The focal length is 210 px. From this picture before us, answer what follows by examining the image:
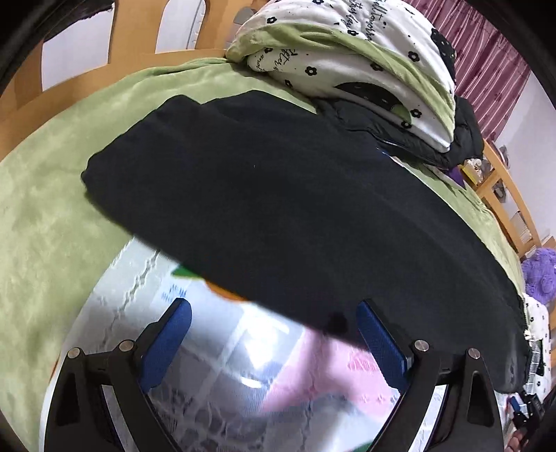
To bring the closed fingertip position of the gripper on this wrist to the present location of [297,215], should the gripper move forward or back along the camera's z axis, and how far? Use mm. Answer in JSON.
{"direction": "forward", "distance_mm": 25}

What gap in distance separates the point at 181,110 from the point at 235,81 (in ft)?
0.960

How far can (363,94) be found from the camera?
341 millimetres

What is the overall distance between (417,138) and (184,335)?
546mm

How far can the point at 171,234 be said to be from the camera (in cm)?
12.3

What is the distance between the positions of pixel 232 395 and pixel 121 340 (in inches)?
2.59

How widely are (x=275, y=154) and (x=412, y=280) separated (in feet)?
0.548

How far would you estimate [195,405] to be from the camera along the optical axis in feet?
0.258

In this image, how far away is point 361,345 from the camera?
12.9 centimetres

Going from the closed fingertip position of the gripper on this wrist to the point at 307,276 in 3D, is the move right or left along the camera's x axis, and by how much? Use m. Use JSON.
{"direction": "right", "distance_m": 0.022}

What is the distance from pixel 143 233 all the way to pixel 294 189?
0.375 ft

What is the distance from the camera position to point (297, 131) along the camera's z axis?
258 mm

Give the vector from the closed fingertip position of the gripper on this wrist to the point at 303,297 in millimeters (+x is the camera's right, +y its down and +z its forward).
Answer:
(19, 1, 1)

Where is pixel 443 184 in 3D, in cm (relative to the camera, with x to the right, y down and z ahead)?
(49.9, -16.8, 46.9)

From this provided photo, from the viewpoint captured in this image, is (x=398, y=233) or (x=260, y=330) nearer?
(x=260, y=330)

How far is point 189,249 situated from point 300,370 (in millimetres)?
98

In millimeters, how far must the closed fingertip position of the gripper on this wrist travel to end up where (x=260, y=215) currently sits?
56

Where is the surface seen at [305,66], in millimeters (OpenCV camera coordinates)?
(68, -373, 340)

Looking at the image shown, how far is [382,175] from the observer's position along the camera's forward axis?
26.7cm

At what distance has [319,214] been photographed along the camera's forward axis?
0.162 metres

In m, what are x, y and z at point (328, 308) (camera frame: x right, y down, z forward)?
(0.036, 0.044, 0.133)

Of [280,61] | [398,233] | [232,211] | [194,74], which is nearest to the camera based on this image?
[232,211]

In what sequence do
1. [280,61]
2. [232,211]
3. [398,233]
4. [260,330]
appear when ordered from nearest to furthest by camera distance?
[260,330] < [232,211] < [398,233] < [280,61]

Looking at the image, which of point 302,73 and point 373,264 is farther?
point 302,73

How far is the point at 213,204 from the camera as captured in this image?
13.9 cm

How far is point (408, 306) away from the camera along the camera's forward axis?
151 mm

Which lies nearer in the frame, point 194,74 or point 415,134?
point 194,74
